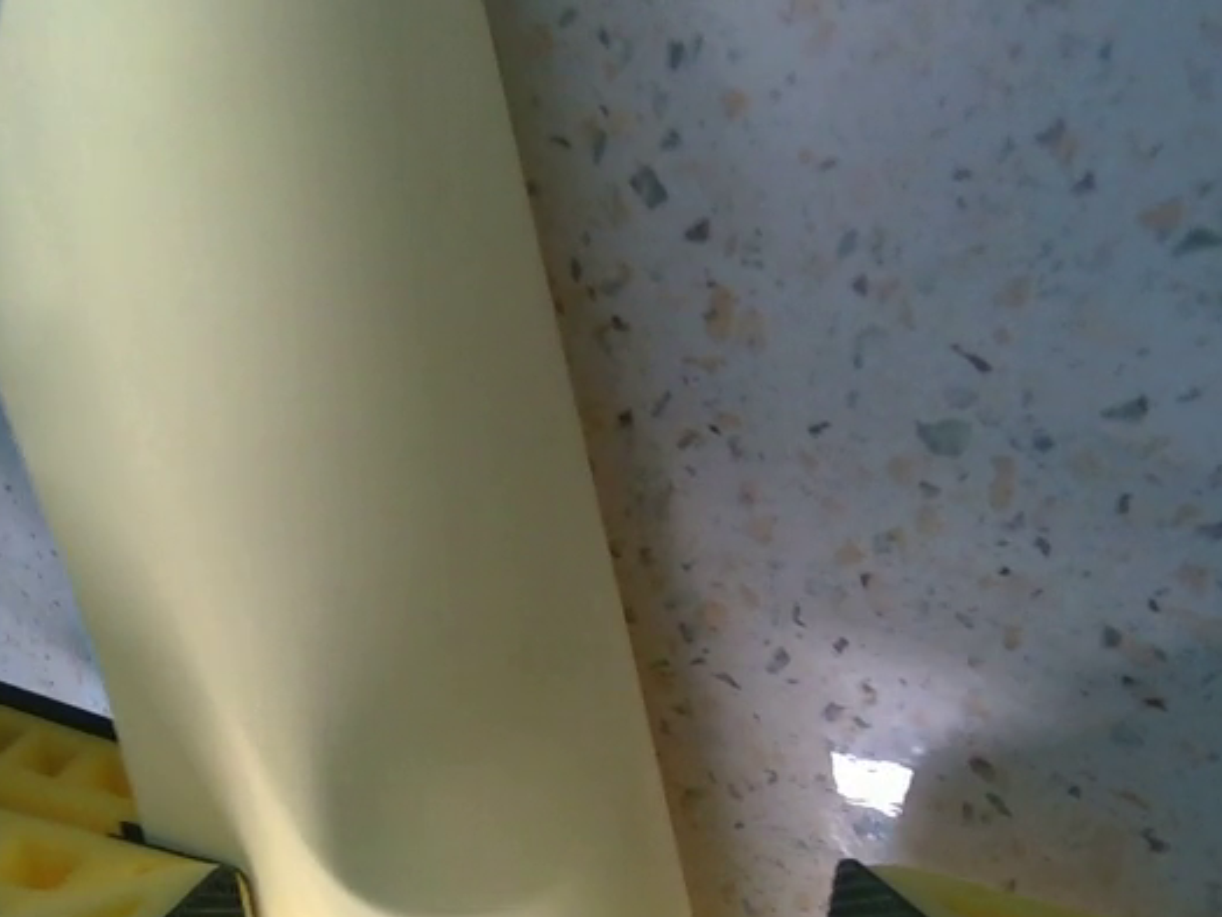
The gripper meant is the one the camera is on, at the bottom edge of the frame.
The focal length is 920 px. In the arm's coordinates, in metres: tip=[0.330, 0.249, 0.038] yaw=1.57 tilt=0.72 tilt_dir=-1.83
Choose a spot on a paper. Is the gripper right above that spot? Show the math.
Paper: at (476, 915)
Going straight down, the gripper lands at: (583, 872)
Error right in the image: about -0.009 m
Error up in the image: about -0.005 m
Image right, in the arm's axes = (cos(yaw), sin(yaw)) = (cos(1.57), sin(1.57)) = (0.001, 1.000)
Image up, in the arm's axes = (-sin(yaw), cos(yaw)) = (-1.000, 0.001)
Move = error right * image right + error up * image up = -0.009 * (0.001, 1.000) + (-0.005) * (-1.000, 0.001) = (0.005, -0.009) m
Target = tip + move = (0.330, 0.249) + (0.005, -0.009) = (0.335, 0.240) m
Length of the move = sqrt(0.005^2 + (-0.009)^2) = 0.010 m
Lined up (within 0.02 m)? 0.010 < 0.02, so yes
